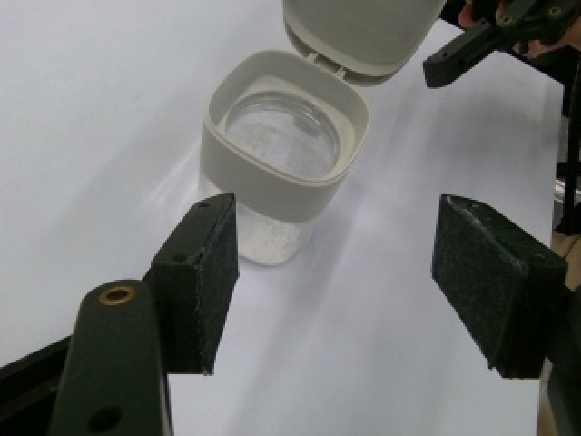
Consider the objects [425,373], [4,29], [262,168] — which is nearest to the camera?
[262,168]

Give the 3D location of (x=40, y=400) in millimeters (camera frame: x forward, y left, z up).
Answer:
(63, 39, -29)

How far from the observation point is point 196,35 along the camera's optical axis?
0.341 m

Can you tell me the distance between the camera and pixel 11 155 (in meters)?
0.254

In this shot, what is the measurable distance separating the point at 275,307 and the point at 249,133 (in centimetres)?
10.8

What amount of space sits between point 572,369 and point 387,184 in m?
0.258

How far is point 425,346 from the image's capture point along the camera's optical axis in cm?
26.0

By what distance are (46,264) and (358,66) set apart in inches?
8.19

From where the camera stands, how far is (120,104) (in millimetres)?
291

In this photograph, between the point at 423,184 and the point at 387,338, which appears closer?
the point at 387,338

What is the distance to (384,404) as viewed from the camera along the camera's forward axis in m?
0.237

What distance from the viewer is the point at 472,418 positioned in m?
0.245

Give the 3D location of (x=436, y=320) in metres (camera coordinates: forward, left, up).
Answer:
(0.271, -0.101, -0.071)

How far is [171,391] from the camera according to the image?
0.214m

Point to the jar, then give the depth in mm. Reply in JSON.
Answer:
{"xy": [284, 173], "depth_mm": 170}

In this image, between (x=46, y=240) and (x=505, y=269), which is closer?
(x=505, y=269)

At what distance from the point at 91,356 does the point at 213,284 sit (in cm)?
2.9

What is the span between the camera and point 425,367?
25.3 centimetres
